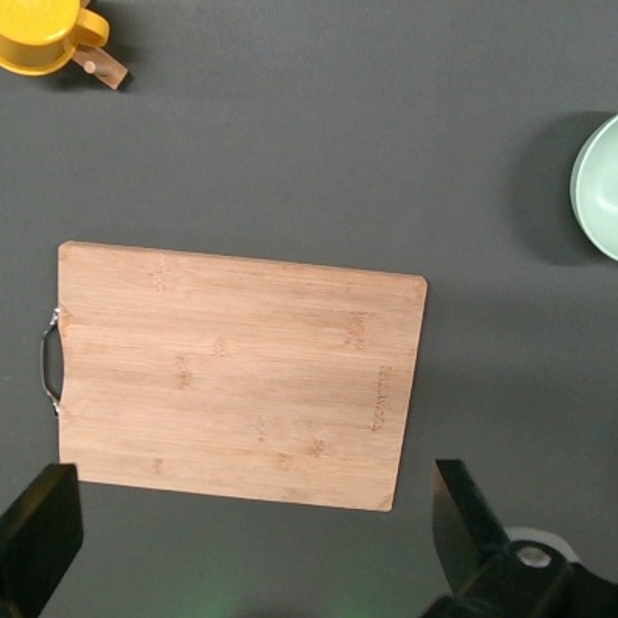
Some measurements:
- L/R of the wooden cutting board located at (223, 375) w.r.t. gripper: left
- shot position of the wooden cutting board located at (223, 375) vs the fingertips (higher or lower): higher
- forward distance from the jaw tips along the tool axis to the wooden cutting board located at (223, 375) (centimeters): 40.1
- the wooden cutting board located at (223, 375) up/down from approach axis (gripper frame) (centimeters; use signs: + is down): 7.0
